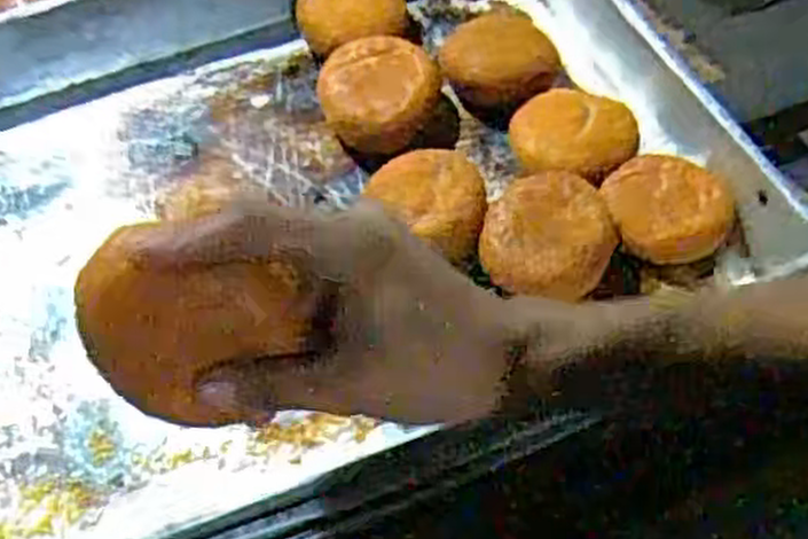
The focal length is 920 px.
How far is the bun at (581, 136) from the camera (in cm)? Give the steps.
Edges: (508, 136), (639, 136)
Physical span ≈ 8.7 cm
Apparent span = 639 − 508 = 131 px
Distance from the camera = focal length × physical span ÷ apparent span = 920 × 8.7 ÷ 131 = 61.1 cm
